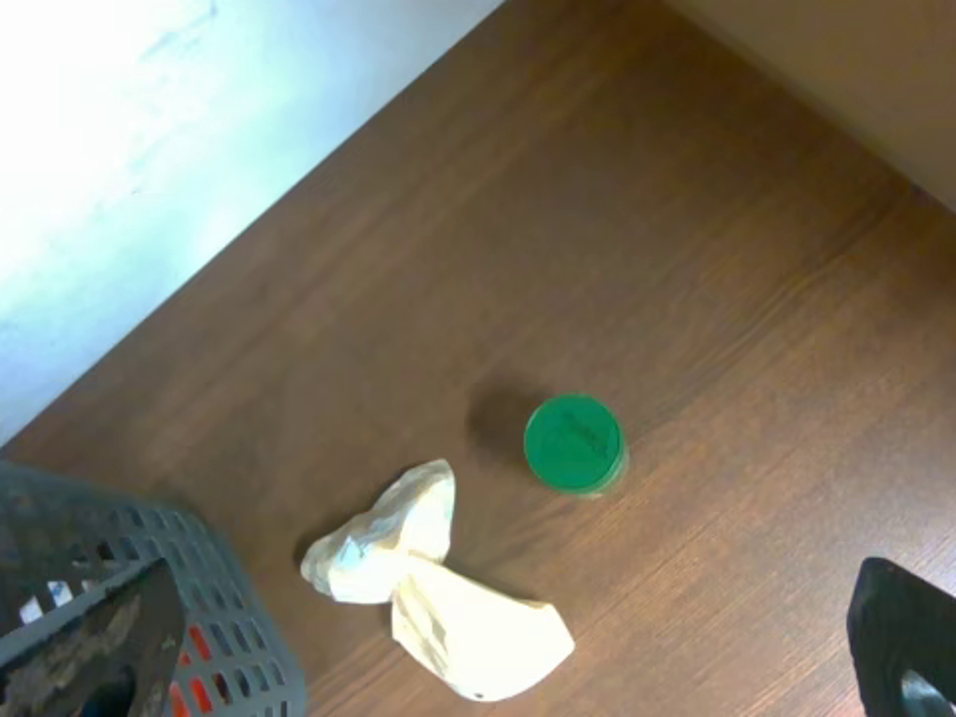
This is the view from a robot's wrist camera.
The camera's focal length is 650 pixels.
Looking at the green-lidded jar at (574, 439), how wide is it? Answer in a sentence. From the image, the width of the green-lidded jar at (574, 439) is estimated at 6.8 cm.
